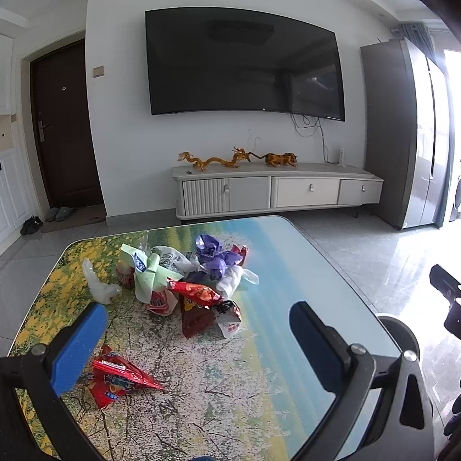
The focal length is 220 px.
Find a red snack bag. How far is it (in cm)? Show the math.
Position in the image: (202, 295)
Edges: (168, 278), (218, 302)
Size in pixels = sqrt((218 - 168)^2 + (302 - 278)^2) = 55 px
Real size ≈ 7.1 cm
Distance = focal length * real size / size in pixels = 220 * 7.1 / 55 = 28.4 cm
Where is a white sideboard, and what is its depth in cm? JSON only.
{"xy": [251, 188], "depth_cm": 136.8}
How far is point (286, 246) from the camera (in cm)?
43.5
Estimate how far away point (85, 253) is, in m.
0.474
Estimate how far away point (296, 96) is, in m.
1.275
